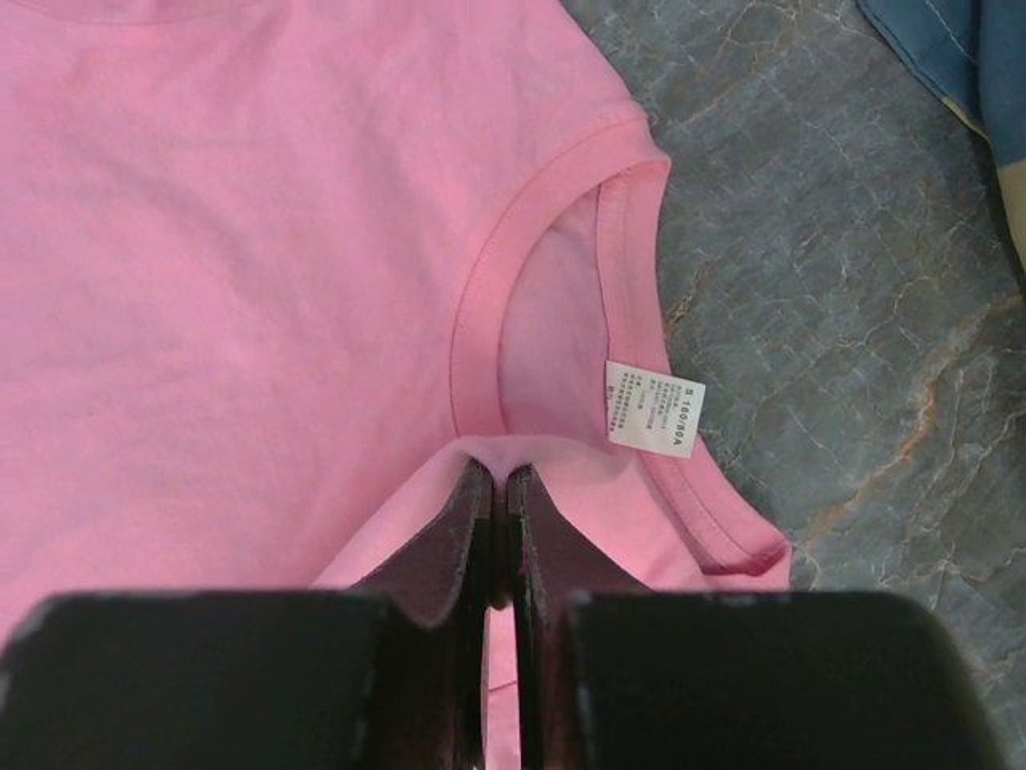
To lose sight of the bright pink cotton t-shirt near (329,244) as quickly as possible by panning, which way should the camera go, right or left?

right

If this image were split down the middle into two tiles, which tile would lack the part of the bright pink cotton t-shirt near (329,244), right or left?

right

